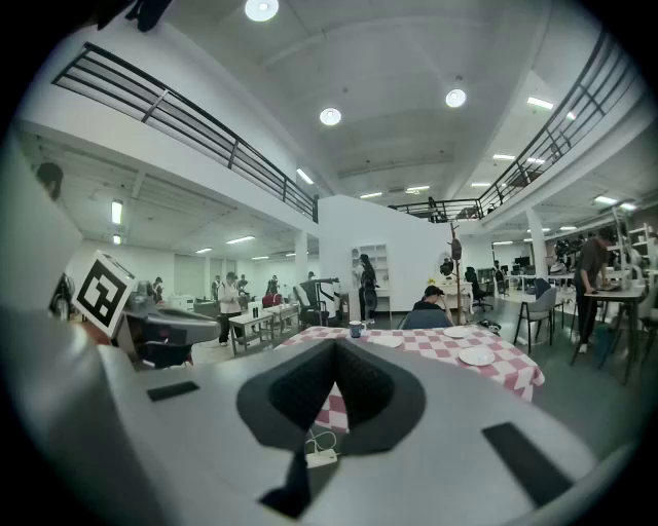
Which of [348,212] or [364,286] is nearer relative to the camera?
[364,286]

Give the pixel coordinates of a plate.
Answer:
(476, 354)

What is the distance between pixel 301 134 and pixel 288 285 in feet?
15.73

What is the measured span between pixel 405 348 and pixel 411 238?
3.72 m

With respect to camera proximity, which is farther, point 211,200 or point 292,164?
point 292,164

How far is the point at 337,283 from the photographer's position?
13.522ft

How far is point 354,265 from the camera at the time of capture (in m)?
4.17

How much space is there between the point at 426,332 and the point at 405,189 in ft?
28.30

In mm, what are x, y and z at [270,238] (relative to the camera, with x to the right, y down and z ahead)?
(-2069, -739, 4725)

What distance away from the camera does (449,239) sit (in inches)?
141.82

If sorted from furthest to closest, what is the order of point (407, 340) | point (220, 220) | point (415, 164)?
point (415, 164) > point (220, 220) > point (407, 340)

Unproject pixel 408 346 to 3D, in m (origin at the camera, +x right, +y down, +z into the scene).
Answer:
(0.376, 0.437, 0.699)

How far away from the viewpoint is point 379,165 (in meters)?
6.25

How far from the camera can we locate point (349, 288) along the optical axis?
414.9cm

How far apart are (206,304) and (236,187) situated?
356.3cm

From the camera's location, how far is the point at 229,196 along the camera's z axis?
6.580 ft

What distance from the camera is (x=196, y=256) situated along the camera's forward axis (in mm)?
4535

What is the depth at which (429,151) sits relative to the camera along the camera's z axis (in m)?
4.87
